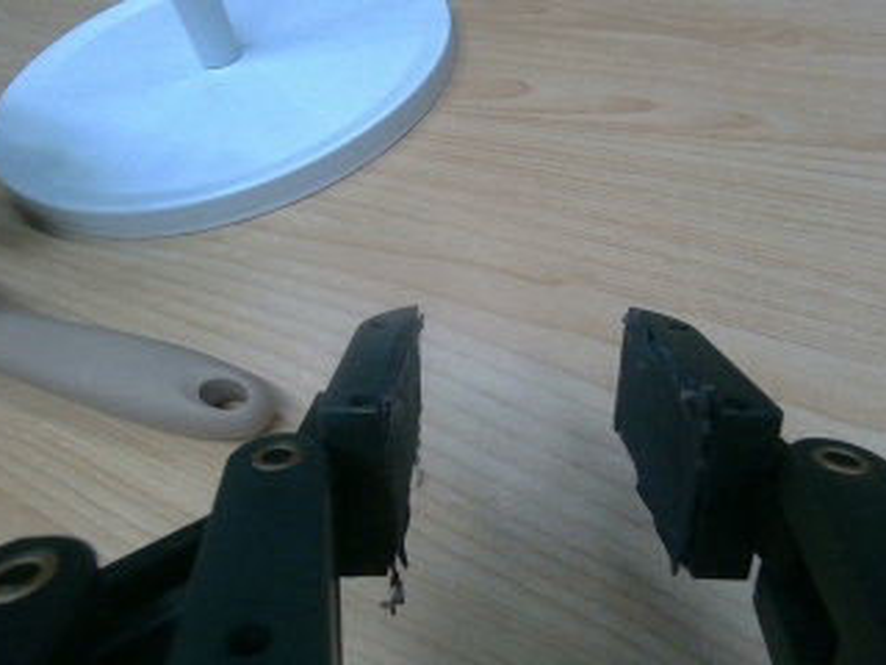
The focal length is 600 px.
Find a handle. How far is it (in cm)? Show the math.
Position in the image: (150, 380)
Edge pixels: (79, 400), (99, 331)
Size in the image = √((99 − 79)² + (400 − 331)²) = 72 px
Real size ≈ 2.0 cm
Distance from the camera = focal length × real size ÷ size in the image = 600 × 2.0 ÷ 72 = 16.7 cm
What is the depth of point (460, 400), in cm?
16.0
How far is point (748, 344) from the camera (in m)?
0.159
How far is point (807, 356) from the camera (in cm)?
15.5
